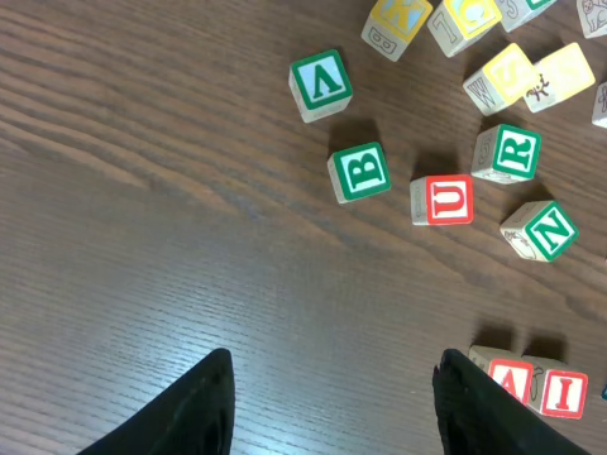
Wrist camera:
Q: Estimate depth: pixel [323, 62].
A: Depth: 24.3 centimetres.
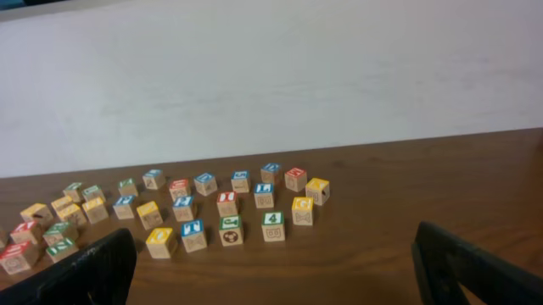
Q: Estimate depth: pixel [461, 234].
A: Depth: 36.0 centimetres.
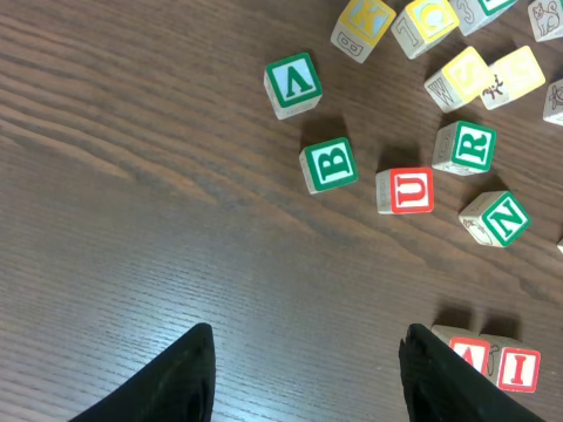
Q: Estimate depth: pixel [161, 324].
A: Depth: 26.9 centimetres.
